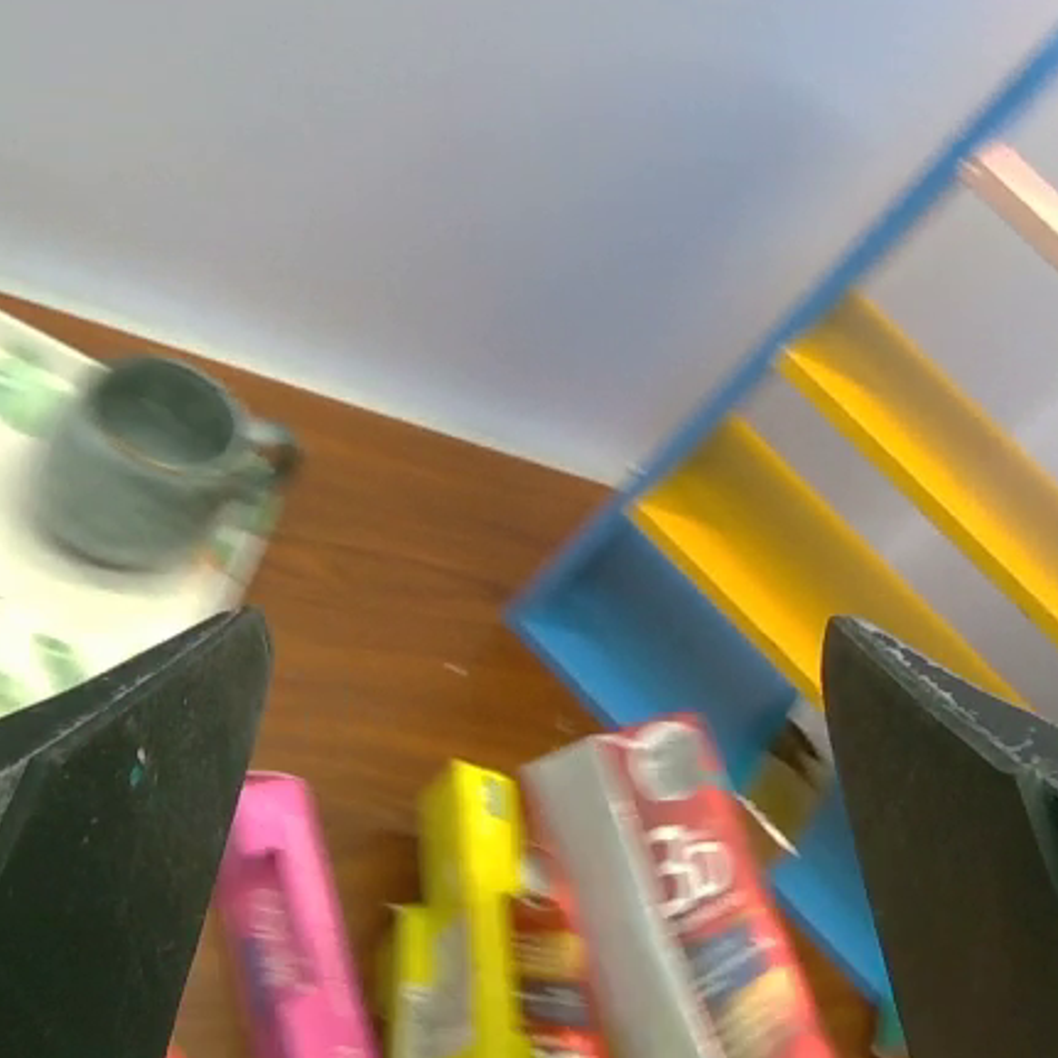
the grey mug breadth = 8.6 centimetres
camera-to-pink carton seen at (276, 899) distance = 41.4 centimetres
